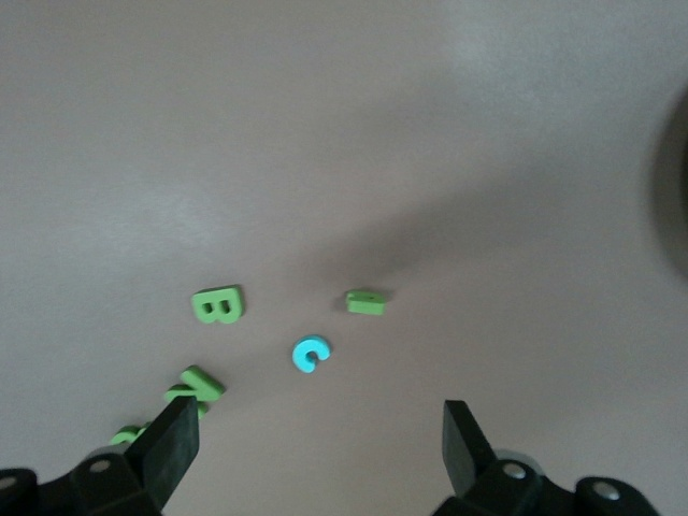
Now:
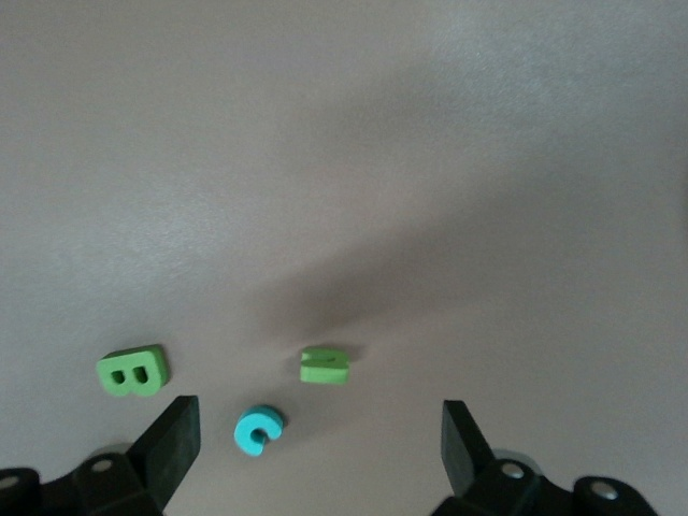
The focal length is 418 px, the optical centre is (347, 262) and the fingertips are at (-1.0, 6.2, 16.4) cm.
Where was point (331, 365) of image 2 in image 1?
[371, 300]
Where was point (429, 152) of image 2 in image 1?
[448, 143]
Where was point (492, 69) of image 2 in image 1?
[498, 82]
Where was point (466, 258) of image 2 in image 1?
[473, 225]
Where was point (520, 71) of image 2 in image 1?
[519, 84]
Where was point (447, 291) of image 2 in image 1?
[459, 250]
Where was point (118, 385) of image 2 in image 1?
[208, 314]
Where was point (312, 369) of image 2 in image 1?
[357, 302]
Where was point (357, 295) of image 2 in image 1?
[390, 250]
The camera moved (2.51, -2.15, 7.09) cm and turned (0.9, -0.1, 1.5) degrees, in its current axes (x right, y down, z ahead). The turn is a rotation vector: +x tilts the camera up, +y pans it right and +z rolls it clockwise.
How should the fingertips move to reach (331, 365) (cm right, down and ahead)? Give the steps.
Match in image 1: (371, 300)
Lens distortion: small
With the camera's turn undone = (371, 300) rotated by (-0.9, 0.1, -1.5) degrees = (373, 306)
Shift in y = 306 - 365 = -59 px
Pixels from centre = 306 - 262 = 44 px
Depth = (focal length * move down - pixels from centre * move ahead) / shift = (418 * (-2.15) - 44 * 7.09) / (-59) = (-898.7 - 311.96) / (-59) = -1210.66 / (-59) = 20.5 cm
Right of the camera = (x - centre x) * depth / focal length = (331 - 347) * 20.5 / 418 = -0.8 cm
Down from the camera = (y - centre y) * depth / focal length = (365 - 262) * 20.5 / 418 = 5.1 cm
Offset = (right, down, depth) - fingertips = (-0.8, 5.1, 20.5) - (-1.0, 6.2, 16.4) = (0.2, -1.1, 4.1) cm
If I closed now, would that point be between the fingertips? no
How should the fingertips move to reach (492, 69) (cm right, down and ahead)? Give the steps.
Match in image 1: (498, 82)
Lens distortion: small
With the camera's turn undone = (498, 82) rotated by (-0.9, 0.1, -1.5) degrees = (493, 86)
Shift in y = 86 - 69 = 17 px
Pixels from centre = 86 - 262 = -176 px
Depth = (focal length * move down - pixels from centre * move ahead) / shift = (418 * (-2.15) - (-176) * 7.09) / 17 = (-898.7 - (-1247.84)) / 17 = 349.14 / 17 = 20.5 cm
Right of the camera = (x - centre x) * depth / focal length = (492 - 347) * 20.5 / 418 = 7.1 cm
Down from the camera = (y - centre y) * depth / focal length = (69 - 262) * 20.5 / 418 = -9.5 cm
Offset = (right, down, depth) - fingertips = (7.1, -9.5, 20.5) - (-1.0, 6.2, 16.4) = (8.1, -15.7, 4.1) cm
If I closed now, would that point be between the fingertips? no
